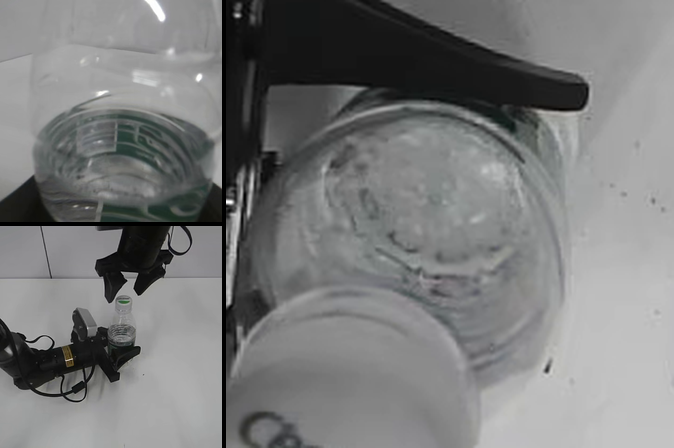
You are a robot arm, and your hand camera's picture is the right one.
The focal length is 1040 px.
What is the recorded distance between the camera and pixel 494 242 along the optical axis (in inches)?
7.43

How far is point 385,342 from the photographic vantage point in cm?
12.8

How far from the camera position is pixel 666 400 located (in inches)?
11.95

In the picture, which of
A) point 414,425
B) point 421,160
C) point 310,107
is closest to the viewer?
point 414,425

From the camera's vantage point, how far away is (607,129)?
282 millimetres

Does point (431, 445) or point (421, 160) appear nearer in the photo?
point (431, 445)

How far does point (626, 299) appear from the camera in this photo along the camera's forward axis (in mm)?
296

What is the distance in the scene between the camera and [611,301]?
29.7 centimetres

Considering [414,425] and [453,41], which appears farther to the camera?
[453,41]

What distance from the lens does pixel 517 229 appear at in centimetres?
19.0

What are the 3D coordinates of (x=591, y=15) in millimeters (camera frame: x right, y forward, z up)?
(38, 274, 55)

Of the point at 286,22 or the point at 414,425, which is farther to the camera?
the point at 286,22

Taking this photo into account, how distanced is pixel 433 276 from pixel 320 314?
54mm

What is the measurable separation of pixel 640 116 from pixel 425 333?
0.160 m

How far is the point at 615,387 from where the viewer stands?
0.998 ft

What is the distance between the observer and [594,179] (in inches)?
11.30

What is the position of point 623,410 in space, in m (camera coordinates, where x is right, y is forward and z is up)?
(0.049, 0.306, -0.052)

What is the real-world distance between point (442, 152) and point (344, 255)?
25 mm

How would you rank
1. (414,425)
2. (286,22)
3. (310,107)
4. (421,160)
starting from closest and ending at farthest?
(414,425) → (421,160) → (286,22) → (310,107)

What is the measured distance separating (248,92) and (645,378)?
0.145 metres

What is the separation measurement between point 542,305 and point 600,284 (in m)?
0.101

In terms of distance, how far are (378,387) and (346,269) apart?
2.54 inches

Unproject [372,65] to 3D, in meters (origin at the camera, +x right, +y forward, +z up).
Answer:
(-0.016, 0.214, 0.033)
